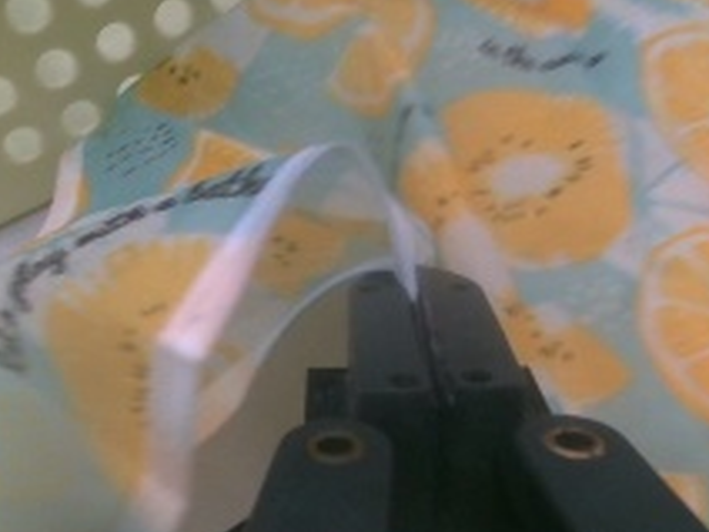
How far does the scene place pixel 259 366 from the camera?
0.442 feet

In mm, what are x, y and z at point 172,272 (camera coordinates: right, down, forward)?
(-36, 1, 144)

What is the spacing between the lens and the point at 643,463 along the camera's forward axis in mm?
68

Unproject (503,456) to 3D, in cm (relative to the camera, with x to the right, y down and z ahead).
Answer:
(1.5, 2.0, 7.6)

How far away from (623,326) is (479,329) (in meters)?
0.07

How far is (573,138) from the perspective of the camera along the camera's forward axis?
0.585 feet

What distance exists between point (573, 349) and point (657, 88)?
0.259 feet

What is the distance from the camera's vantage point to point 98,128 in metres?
0.18

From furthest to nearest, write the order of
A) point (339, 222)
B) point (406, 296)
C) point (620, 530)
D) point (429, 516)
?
point (339, 222)
point (406, 296)
point (429, 516)
point (620, 530)

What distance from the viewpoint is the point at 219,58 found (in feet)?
0.59

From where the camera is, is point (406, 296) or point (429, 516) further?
point (406, 296)

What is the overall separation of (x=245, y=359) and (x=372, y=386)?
6.1 centimetres

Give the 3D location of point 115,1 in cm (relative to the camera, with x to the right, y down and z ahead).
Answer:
(-5.4, -5.9, 16.4)

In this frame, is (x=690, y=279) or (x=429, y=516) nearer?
(x=429, y=516)

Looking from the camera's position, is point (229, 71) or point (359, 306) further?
point (229, 71)

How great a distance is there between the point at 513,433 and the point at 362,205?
0.257 ft

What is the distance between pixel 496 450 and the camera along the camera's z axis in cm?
7.8

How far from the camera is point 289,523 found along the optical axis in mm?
60

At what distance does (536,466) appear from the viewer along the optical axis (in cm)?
6.8

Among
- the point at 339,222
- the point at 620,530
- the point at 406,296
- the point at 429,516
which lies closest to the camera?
the point at 620,530

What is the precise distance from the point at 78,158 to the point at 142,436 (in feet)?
0.27

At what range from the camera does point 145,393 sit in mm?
134
